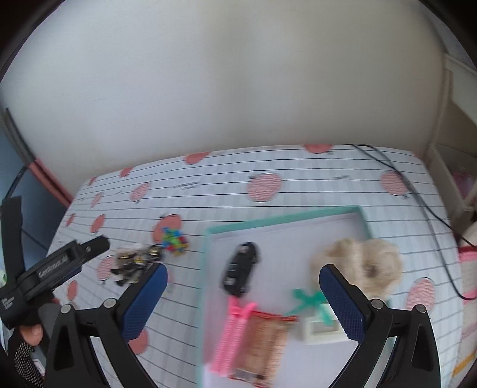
Q: Which is the more distant of the fluffy cream scrunchie and the black clip?
A: the black clip
Q: Please tell me how long the black clip is. (in mm)
A: around 74mm
Q: Which object, the tray or the pink comb, has more distance to the camera?
A: the tray
